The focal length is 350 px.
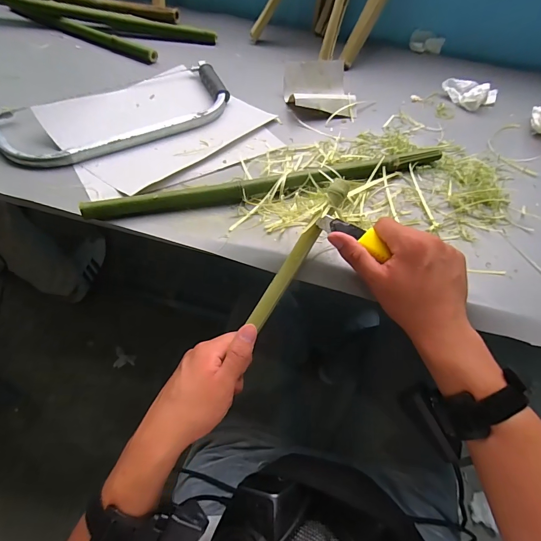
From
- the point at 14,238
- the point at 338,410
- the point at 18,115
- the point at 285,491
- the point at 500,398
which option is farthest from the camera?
the point at 338,410

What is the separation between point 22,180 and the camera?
44.5 centimetres

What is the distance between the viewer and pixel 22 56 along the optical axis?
0.635m

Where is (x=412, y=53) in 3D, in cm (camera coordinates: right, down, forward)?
(29.4, -44.8, 72.7)

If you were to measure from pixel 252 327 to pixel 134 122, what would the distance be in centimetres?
40.5

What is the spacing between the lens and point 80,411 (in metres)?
1.025

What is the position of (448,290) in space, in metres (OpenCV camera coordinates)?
(0.166, 0.019, 0.329)

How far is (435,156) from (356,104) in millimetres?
174

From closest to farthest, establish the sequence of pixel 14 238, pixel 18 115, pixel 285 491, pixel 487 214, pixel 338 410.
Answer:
pixel 285 491 < pixel 487 214 < pixel 18 115 < pixel 14 238 < pixel 338 410

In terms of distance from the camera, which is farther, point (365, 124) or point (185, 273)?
point (185, 273)

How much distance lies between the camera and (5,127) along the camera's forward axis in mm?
503

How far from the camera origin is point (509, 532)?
27.5 centimetres

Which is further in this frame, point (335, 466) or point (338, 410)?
point (338, 410)

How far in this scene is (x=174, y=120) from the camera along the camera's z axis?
0.520 metres

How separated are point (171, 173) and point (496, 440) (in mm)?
446

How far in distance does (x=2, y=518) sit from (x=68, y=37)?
44.83 inches

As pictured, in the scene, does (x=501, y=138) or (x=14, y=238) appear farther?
(x=14, y=238)

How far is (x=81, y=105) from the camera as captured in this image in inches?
20.98

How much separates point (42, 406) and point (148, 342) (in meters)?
0.328

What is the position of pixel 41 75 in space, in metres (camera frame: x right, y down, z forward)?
(-0.392, -0.334, 0.604)

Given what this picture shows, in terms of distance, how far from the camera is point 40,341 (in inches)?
43.52

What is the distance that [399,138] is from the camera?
1.801 ft

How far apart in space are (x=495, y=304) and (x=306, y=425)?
31.29 inches
